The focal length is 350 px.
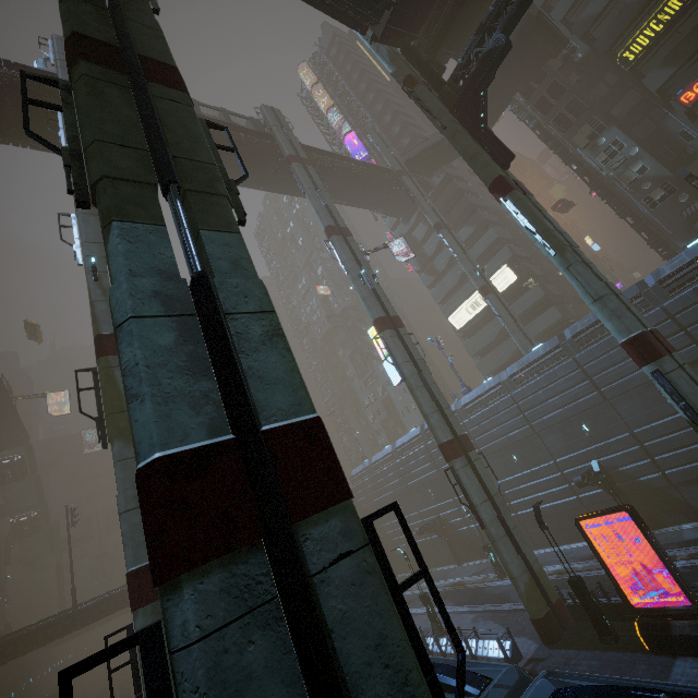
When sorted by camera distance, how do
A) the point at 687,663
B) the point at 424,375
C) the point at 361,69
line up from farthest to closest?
1. the point at 361,69
2. the point at 424,375
3. the point at 687,663

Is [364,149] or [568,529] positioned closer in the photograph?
[568,529]

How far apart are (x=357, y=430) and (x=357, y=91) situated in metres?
60.5

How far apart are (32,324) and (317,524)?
60135 millimetres

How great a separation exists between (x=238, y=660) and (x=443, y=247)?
51.4 m

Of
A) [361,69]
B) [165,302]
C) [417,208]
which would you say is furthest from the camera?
[361,69]

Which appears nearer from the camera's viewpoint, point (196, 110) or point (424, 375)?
point (424, 375)

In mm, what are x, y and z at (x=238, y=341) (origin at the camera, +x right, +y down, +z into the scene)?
(-1502, -96, 4734)

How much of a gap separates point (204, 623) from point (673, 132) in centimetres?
4410

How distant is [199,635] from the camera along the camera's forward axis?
293cm

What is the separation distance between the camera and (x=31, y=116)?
969 inches

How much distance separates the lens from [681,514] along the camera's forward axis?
22.1 metres

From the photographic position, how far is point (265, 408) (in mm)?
4371

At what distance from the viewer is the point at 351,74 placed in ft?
197

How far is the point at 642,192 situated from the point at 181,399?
4053 cm

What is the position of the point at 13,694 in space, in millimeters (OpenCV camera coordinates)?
(-38708, 39841, 40281)

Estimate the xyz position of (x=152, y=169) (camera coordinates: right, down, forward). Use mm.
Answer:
(-3296, -3004, 5844)

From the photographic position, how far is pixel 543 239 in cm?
1469

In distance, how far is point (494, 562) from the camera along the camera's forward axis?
27.5 meters

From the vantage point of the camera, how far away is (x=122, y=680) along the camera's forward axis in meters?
65.9

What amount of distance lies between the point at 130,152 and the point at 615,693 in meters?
11.4

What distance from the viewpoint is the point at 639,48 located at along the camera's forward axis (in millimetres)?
28203

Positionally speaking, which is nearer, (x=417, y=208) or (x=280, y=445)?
(x=280, y=445)
